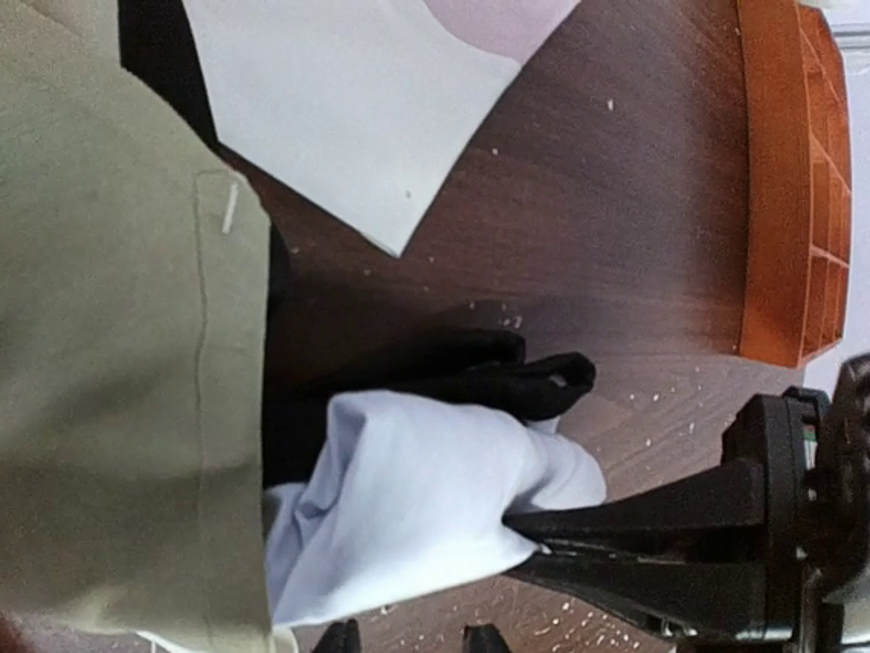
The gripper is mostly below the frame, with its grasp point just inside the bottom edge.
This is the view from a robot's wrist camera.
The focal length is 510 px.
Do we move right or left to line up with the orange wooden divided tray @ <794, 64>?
Right.
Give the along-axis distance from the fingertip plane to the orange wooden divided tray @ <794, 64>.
Approximately 0.257 m.
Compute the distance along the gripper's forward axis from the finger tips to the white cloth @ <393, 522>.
Approximately 0.019 m.
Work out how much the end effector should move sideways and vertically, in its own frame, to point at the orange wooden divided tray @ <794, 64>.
0.267 m to the right, then 0.187 m up.
